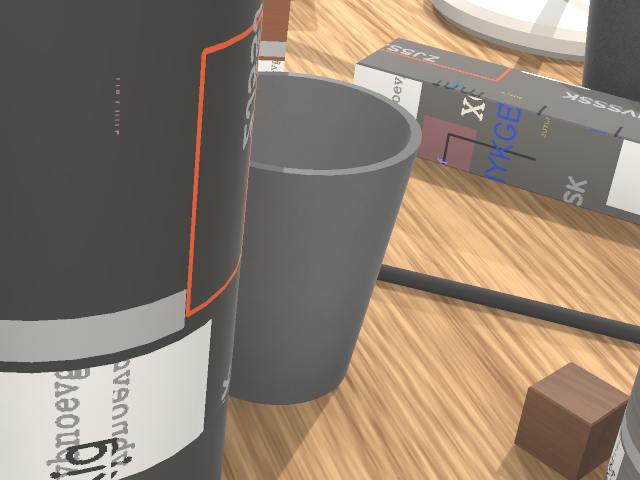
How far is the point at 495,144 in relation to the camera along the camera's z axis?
46.0cm

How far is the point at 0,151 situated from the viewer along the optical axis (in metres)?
0.181

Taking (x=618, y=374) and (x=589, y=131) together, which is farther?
(x=589, y=131)

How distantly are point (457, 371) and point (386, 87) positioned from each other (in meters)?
0.171

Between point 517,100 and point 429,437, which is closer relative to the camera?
point 429,437

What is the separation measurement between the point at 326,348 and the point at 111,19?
0.154 metres

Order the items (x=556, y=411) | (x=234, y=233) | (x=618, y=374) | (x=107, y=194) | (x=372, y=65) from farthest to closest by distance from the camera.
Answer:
(x=372, y=65) > (x=618, y=374) > (x=556, y=411) > (x=234, y=233) > (x=107, y=194)

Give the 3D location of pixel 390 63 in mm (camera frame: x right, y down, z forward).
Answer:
(31, -78, 478)

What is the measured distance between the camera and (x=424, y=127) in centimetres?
47.2

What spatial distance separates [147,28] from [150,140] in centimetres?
2.1

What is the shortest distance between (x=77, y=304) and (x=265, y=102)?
14.2cm

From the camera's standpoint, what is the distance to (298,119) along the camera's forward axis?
331 mm

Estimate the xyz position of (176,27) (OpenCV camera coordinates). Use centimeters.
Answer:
(-2.4, -3.6, 18.3)

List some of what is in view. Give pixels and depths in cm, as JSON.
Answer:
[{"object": "cup", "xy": [314, 230], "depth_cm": 27.9}]

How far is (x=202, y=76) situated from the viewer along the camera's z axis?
0.630ft

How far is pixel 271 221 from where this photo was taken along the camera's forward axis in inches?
10.89

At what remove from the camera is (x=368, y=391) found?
327 millimetres

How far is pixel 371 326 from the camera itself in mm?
358
